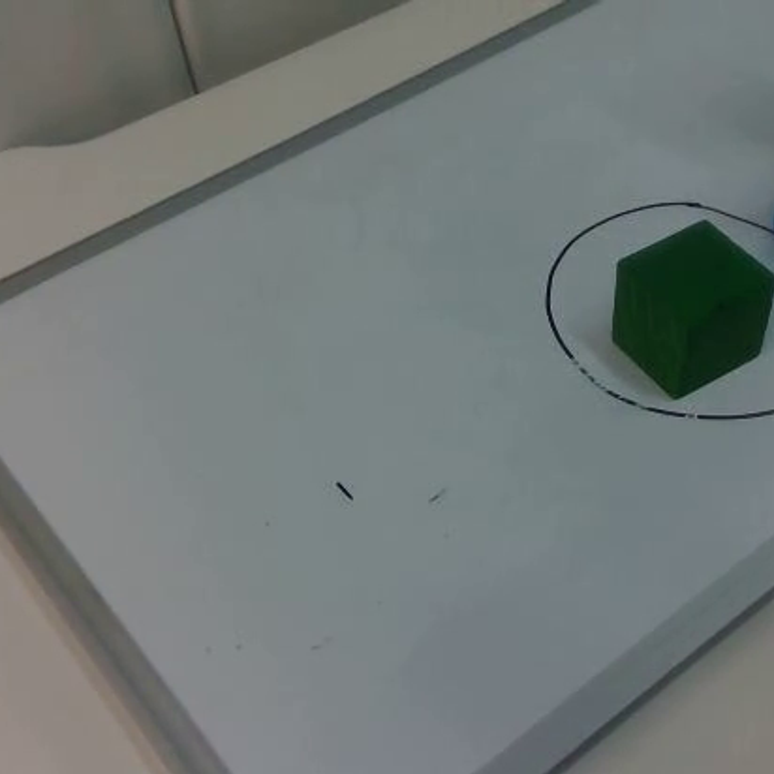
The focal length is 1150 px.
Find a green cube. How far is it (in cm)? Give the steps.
Position in the image: (694, 295)
Opposite edges: (618, 345), (765, 268)
Size in pixels = sqrt((765 - 618)^2 + (345 - 268)^2) = 166 px
True size ≈ 7.3 cm
Distance = focal length * true size / size in pixels = 1150 * 7.3 / 166 = 50.6 cm
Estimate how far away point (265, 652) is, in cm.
45.2
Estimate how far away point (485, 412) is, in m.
0.527
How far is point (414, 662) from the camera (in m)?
0.445
